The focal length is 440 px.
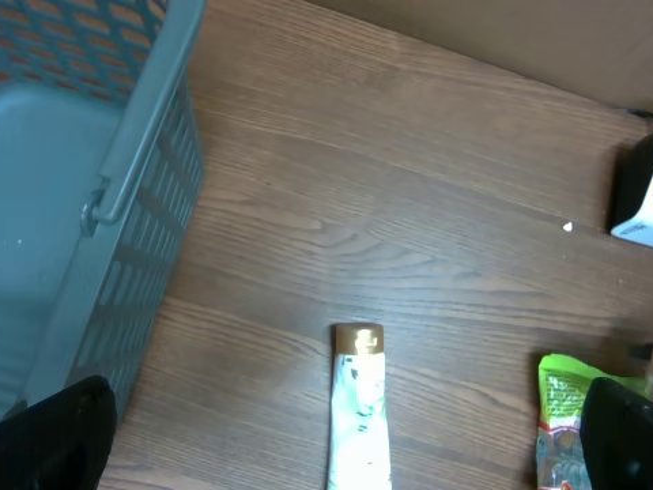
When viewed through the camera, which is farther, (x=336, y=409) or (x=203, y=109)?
(x=203, y=109)

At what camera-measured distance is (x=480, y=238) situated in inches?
19.55

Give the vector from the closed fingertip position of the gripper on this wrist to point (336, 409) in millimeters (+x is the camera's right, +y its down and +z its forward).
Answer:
(8, 128, 341)

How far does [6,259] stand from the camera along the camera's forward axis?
44.7cm

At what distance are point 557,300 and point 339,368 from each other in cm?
26.4

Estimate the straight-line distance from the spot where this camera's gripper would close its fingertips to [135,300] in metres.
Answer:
0.28

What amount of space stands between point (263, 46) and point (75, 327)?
400 mm

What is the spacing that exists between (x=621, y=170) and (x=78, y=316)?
58.8cm

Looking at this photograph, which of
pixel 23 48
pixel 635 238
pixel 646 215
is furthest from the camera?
pixel 635 238

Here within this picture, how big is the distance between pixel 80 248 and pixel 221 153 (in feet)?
0.93

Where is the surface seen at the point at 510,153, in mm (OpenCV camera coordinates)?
(220, -109, 517)

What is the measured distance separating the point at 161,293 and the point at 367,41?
0.37 meters

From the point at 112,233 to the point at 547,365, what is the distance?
1.447ft

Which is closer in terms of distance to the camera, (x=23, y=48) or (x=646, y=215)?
(x=23, y=48)

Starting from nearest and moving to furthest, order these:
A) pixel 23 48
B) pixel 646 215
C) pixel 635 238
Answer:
pixel 23 48 → pixel 646 215 → pixel 635 238

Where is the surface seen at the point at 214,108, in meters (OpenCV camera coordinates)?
(-0.123, -0.151, 0.491)

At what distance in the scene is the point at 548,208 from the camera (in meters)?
0.51

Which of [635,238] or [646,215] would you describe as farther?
[635,238]

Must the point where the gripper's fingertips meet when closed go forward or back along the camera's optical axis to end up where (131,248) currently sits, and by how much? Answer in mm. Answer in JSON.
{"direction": "forward", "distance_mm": 190}

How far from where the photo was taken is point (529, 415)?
1.546ft

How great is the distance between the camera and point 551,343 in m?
0.49

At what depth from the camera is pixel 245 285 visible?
0.46 m

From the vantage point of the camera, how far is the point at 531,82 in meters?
0.54

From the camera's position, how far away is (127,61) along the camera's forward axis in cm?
37.9

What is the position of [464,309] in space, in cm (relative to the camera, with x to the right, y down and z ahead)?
(15.3, 7.1, 48.2)

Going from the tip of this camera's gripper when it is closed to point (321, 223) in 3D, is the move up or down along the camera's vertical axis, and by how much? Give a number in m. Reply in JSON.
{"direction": "up", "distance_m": 0.057}

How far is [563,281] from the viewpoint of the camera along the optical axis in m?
0.50
